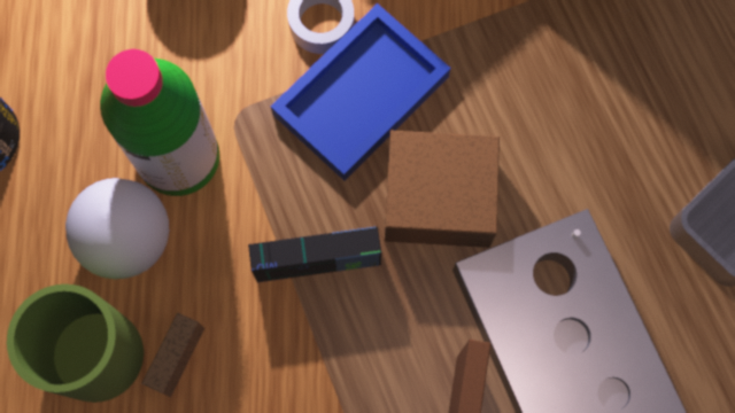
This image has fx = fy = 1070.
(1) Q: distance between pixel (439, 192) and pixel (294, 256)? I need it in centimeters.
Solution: 10.4 cm.
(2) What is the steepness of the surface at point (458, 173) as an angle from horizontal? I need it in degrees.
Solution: 0°.
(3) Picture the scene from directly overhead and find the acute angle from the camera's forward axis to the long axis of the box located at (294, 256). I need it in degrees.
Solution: 81°.
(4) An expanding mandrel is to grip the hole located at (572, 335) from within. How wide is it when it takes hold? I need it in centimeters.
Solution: 2.4 cm.
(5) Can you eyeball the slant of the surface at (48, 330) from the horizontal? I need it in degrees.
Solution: 89°.
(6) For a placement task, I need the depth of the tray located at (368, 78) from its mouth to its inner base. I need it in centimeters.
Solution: 1.1 cm.
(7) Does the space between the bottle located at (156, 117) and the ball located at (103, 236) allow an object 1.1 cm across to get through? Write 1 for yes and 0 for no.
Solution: 0
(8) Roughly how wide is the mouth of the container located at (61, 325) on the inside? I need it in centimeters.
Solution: 5.6 cm.
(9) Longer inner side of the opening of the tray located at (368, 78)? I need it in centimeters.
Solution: 9.4 cm.
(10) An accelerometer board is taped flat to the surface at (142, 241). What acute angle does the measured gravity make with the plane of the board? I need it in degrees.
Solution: 39°.
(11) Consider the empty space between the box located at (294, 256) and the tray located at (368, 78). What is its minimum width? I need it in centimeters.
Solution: 4.5 cm.
